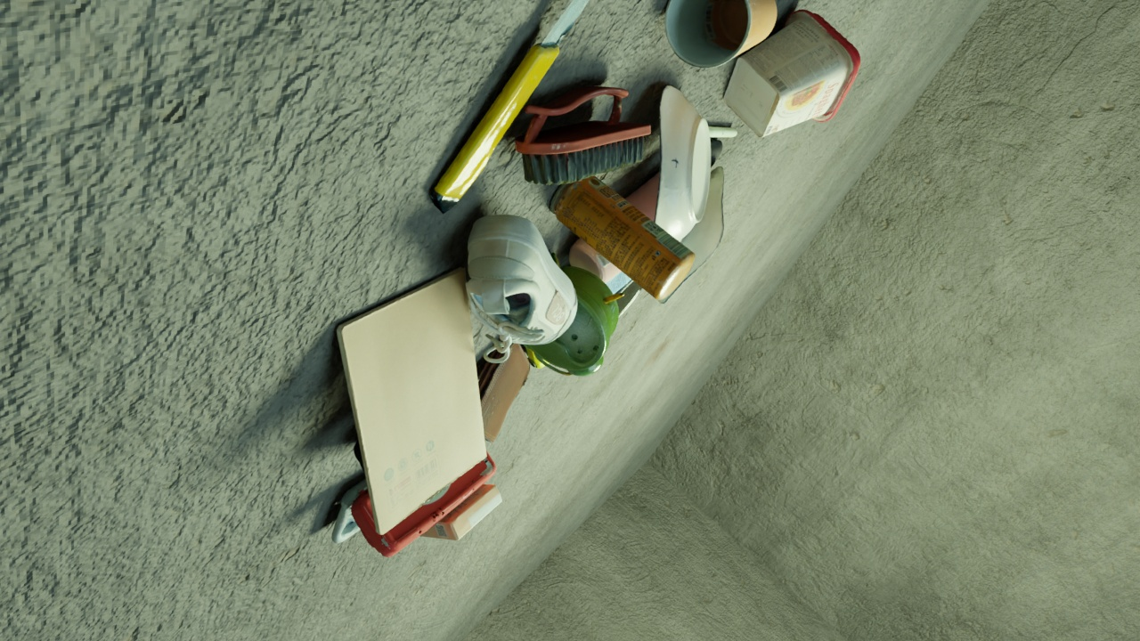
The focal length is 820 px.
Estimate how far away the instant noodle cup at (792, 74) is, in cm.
99.3
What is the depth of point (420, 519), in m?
0.933
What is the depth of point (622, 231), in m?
0.778
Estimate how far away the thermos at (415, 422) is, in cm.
82.4
